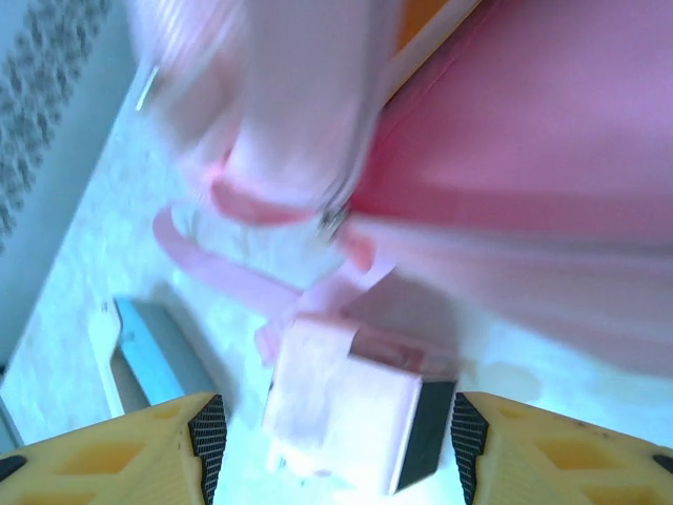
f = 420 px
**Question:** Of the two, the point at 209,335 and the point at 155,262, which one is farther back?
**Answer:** The point at 155,262

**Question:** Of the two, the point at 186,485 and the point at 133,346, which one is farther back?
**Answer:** The point at 133,346

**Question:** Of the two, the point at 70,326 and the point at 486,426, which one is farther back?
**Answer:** The point at 70,326

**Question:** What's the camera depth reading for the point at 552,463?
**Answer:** Approximately 6.6 centimeters

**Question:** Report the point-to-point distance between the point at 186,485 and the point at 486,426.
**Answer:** Approximately 5.5 centimeters

